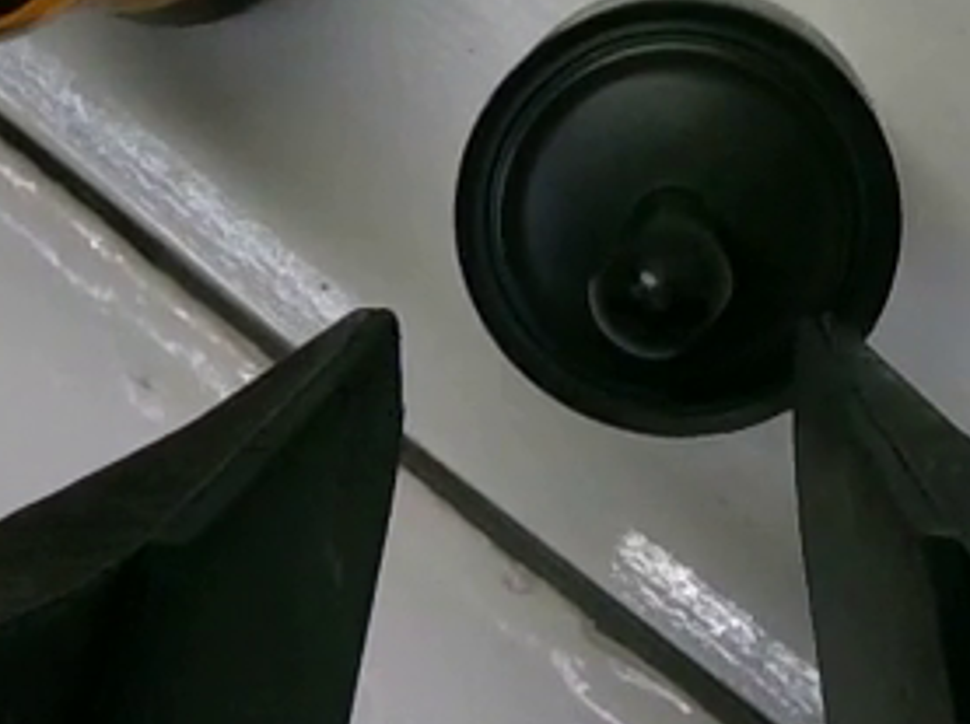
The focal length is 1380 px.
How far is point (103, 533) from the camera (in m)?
0.086
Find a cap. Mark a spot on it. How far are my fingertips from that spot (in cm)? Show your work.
Where the fingertips would meet: at (589, 348), depth ≈ 14.9 cm
Cap: at (677, 183), depth ≈ 18.1 cm
Ahead = object depth - fingertip depth = 18.1 - 14.9 = 3.2 cm
Right of the fingertips ≈ 1.0 cm
Down from the fingertips ≈ -1.8 cm
Distance = √(ahead² + right² + down²) = √(3.2² + 1.0² + (-1.8)²) = 3.8 cm
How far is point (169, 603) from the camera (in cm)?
8.0
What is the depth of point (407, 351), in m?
0.306
